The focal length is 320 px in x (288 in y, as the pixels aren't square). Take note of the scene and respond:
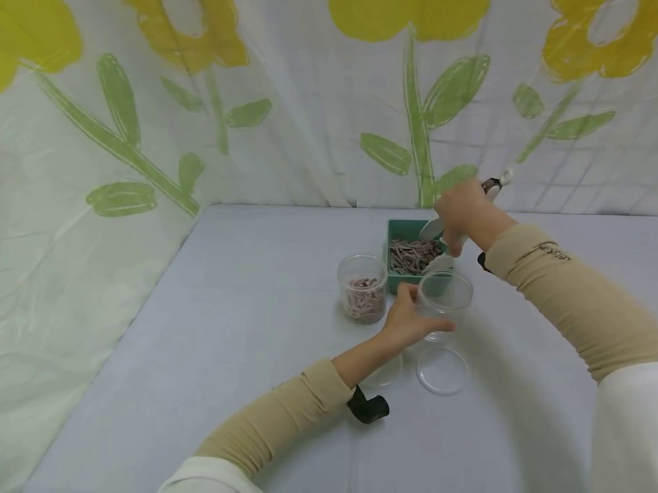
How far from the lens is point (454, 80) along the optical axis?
48.3cm

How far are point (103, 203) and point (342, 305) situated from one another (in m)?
0.404

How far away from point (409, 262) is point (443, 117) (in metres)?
0.284

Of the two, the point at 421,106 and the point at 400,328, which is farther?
the point at 421,106

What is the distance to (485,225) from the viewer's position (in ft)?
1.116

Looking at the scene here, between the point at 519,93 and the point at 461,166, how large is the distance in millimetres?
156

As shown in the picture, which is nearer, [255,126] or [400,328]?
[400,328]

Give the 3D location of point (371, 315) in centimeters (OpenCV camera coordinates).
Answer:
(6.9, 12.4, 51.6)

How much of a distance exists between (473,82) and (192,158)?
53.0 centimetres

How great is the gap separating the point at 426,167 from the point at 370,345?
41.4cm

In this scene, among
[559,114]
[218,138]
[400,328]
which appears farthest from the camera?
[218,138]

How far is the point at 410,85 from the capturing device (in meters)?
0.498

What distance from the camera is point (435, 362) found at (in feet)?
1.506

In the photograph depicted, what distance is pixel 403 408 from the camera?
42.8cm

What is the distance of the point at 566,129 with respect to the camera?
506 millimetres

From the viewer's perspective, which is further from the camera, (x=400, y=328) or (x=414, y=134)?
(x=414, y=134)

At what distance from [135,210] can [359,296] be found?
41.3cm

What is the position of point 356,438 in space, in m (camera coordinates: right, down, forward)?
(0.035, 0.274, 0.415)

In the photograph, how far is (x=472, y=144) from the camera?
558mm

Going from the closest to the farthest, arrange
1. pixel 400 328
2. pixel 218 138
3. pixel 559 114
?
pixel 400 328 → pixel 559 114 → pixel 218 138

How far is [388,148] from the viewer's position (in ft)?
1.910

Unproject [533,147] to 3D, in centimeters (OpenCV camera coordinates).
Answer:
(35.9, -19.4, 54.0)

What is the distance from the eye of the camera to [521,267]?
30.2 centimetres
